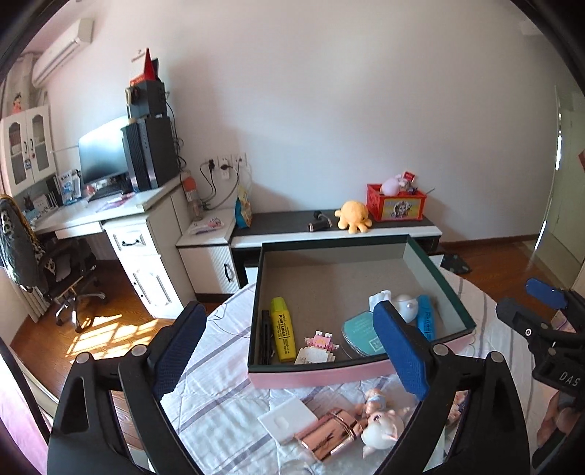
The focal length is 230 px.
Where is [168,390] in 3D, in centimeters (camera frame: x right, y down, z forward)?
(-4.4, 5.5, 6.1)

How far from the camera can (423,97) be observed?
1.03 metres

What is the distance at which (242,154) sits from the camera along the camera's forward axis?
123.3 centimetres

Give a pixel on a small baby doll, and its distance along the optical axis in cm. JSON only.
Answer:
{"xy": [377, 398], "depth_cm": 17.5}

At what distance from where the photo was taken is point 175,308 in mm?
1125

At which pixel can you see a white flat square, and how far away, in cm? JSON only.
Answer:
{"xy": [287, 420], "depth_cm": 17.3}

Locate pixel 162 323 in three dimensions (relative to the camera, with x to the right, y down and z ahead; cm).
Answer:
(-75.9, 50.3, 114.6)

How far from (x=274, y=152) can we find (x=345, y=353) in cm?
119.3

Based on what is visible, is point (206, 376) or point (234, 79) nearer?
point (206, 376)

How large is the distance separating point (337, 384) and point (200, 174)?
1.33m

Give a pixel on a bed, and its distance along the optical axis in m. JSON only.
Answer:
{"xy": [227, 398], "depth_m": 0.209}

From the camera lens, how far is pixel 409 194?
1.18 m

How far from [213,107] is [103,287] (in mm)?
1666

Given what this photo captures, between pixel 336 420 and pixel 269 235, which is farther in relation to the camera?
pixel 269 235

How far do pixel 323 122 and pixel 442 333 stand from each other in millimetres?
1208

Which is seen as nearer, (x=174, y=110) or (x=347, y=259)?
(x=347, y=259)

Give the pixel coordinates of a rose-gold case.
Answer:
[329, 435]

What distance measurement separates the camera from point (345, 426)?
5.90 inches

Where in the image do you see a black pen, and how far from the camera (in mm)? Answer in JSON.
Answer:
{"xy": [266, 338], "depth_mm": 265}

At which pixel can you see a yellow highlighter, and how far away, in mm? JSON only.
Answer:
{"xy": [282, 329], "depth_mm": 283}

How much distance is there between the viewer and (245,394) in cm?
21.6

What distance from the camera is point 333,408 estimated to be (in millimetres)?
194

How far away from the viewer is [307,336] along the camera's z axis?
28.5 centimetres
